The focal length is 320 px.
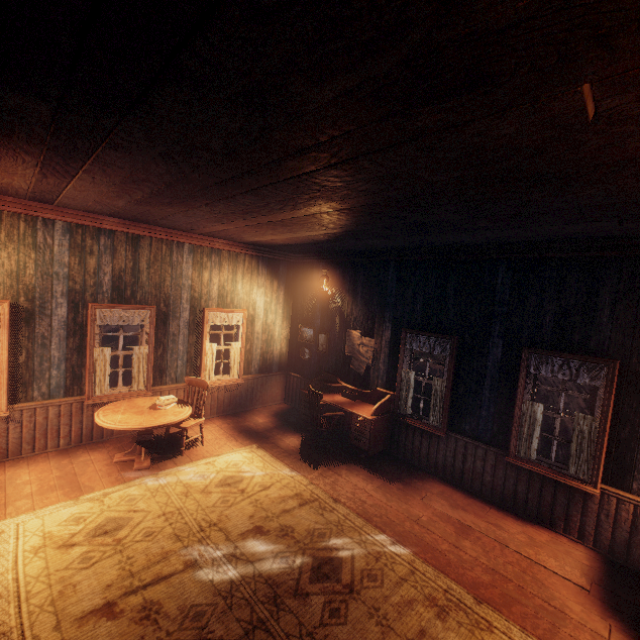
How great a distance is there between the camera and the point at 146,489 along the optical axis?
4.49m

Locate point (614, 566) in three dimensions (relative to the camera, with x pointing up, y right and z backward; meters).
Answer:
(-2.98, 3.56, -3.90)

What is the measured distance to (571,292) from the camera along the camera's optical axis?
172 inches

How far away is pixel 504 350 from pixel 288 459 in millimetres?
4016

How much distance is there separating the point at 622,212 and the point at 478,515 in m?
4.19

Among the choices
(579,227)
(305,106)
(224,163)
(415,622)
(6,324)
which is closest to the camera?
(305,106)

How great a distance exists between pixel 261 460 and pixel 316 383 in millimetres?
2253

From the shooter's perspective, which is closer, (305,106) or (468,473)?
(305,106)

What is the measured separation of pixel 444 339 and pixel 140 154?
494 cm

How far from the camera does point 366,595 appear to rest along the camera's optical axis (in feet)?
10.4

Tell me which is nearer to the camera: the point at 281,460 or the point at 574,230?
the point at 574,230

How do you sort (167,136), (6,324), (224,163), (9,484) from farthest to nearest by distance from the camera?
(6,324) → (9,484) → (224,163) → (167,136)

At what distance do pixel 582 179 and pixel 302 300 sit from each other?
6.40 meters

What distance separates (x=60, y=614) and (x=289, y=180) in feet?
13.9

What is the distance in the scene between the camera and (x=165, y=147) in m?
2.46

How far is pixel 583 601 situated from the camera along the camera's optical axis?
3.39 meters

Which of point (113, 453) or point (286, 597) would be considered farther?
point (113, 453)

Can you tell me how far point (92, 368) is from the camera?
18.2 ft

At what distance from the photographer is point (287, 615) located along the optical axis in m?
2.91

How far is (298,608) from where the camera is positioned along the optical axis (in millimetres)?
2981

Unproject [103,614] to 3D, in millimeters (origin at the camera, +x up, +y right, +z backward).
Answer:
(-2533, -1863, -2782)

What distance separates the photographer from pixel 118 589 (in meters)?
3.02

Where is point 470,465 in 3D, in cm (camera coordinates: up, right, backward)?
(-236, 245, -524)
